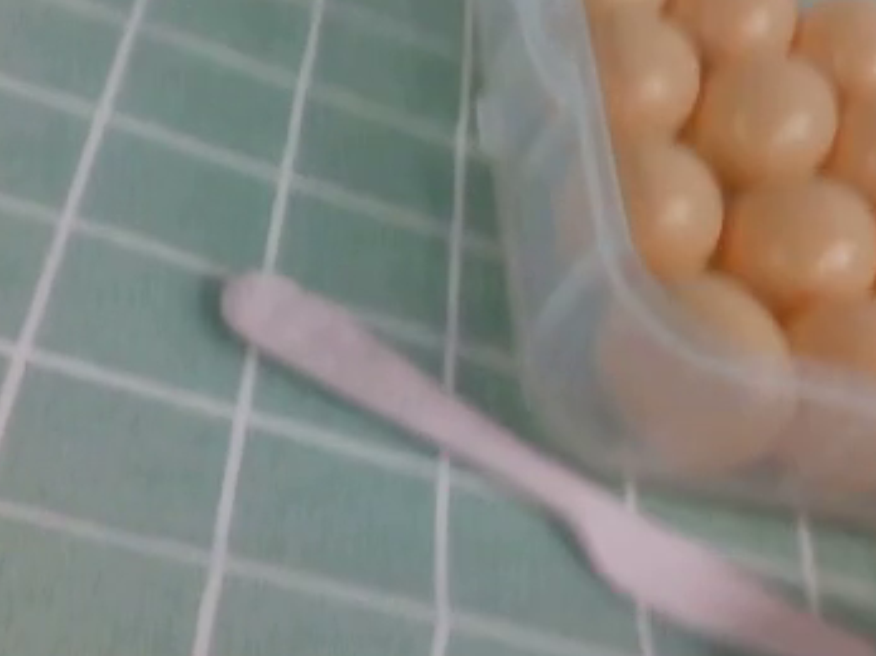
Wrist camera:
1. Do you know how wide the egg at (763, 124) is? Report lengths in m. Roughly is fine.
0.04
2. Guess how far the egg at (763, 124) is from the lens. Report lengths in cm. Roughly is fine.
43
